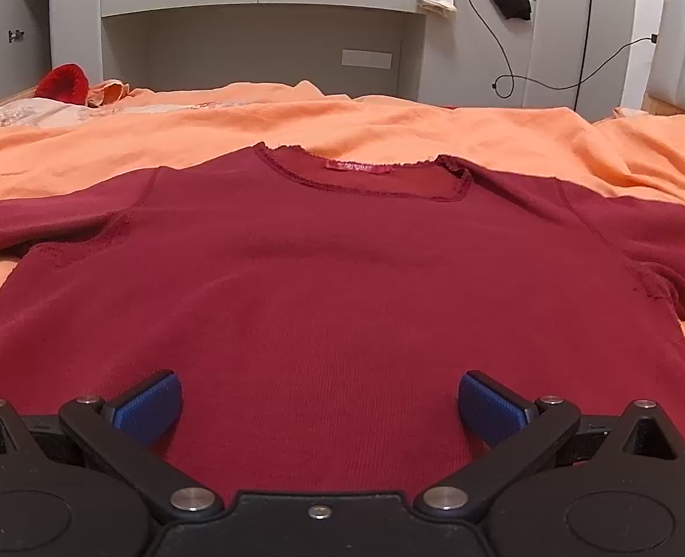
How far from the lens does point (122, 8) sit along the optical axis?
1.354 metres

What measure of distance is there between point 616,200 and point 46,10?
247.7 centimetres

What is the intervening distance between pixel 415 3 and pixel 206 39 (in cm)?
110.7

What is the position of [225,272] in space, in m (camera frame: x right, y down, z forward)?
(-0.064, -0.003, 0.230)

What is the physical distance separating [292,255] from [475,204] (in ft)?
0.561

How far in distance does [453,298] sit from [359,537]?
18.2cm

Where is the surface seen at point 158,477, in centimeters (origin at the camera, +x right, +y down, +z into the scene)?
(-3.2, 3.6, 6.6)

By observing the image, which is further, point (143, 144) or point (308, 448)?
point (143, 144)

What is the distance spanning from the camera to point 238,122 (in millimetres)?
483

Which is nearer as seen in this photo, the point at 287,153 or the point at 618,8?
the point at 287,153

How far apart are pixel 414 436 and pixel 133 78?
2186 millimetres

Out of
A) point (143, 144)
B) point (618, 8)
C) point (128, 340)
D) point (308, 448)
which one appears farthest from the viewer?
point (618, 8)

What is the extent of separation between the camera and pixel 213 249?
24.9 centimetres

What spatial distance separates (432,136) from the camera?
51.3 cm

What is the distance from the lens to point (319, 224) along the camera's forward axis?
28.1 centimetres

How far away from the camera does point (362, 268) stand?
24.4 cm

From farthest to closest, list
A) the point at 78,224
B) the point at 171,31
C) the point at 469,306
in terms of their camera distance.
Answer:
1. the point at 171,31
2. the point at 78,224
3. the point at 469,306

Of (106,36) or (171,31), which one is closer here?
(106,36)

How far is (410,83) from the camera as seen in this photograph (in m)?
1.779

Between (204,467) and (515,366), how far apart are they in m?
0.138

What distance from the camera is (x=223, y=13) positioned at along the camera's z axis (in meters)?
1.831

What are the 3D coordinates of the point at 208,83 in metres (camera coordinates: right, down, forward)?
(-0.703, -1.029, 2.035)

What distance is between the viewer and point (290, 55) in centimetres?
199.3
